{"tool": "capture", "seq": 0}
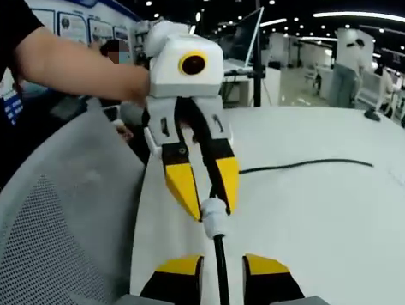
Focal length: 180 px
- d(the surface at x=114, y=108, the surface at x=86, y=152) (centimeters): 123.7
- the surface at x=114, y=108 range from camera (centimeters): 132.1
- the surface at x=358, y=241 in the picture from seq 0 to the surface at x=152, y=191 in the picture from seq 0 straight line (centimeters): 34.9
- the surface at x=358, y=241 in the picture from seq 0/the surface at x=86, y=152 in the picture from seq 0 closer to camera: surface at x=358, y=241 in the picture from seq 0
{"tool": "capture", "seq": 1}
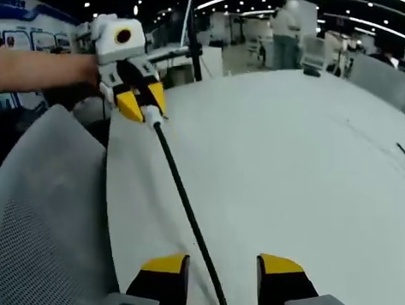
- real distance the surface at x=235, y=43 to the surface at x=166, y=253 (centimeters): 639.6
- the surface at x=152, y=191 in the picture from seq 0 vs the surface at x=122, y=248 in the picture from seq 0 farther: surface at x=152, y=191 in the picture from seq 0
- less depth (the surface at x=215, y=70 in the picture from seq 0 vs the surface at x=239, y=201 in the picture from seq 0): surface at x=215, y=70 in the picture from seq 0
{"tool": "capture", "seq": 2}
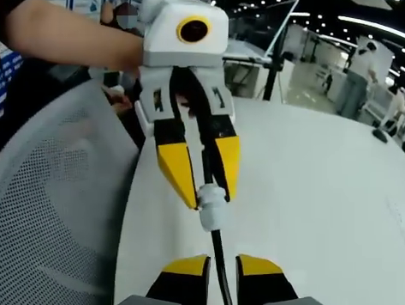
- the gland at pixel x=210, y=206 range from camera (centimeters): 11.7
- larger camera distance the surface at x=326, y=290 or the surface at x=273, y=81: surface at x=273, y=81
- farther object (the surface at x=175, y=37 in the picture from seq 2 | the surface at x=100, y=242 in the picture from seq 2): surface at x=100, y=242 in the picture from seq 2
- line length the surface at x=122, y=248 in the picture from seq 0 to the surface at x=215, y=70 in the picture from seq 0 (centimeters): 26.5
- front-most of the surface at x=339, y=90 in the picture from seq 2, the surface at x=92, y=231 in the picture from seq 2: surface at x=92, y=231 in the picture from seq 2
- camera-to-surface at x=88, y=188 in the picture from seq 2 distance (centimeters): 21.4
